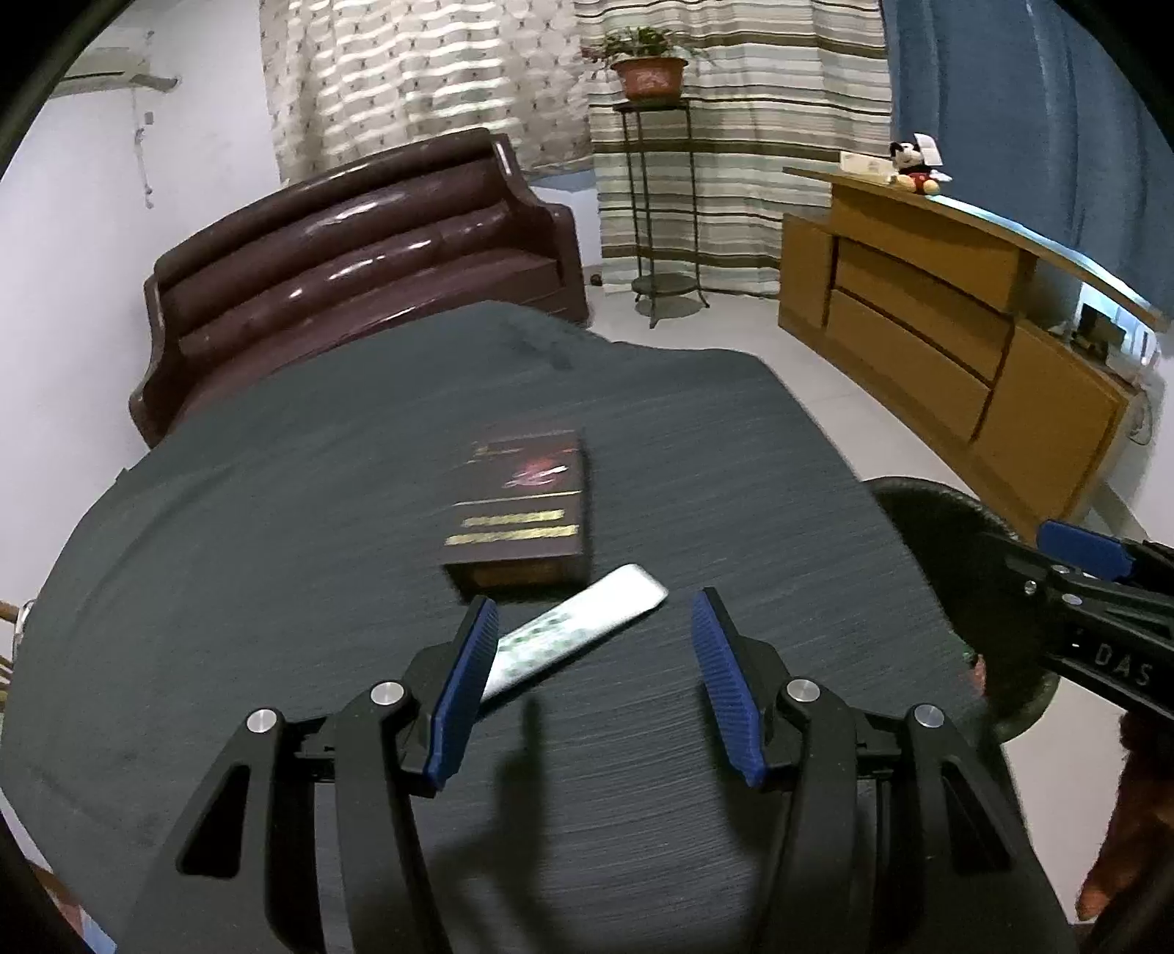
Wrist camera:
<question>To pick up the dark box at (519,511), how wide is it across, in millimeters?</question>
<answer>~57 mm.</answer>
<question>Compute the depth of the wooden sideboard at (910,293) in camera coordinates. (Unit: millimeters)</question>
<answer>~893 mm.</answer>
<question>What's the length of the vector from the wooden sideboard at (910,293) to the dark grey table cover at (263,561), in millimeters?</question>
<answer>~1369 mm.</answer>
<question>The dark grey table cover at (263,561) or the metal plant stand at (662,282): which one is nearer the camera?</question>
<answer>The dark grey table cover.</answer>
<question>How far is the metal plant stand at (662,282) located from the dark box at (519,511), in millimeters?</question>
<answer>~1856 mm.</answer>
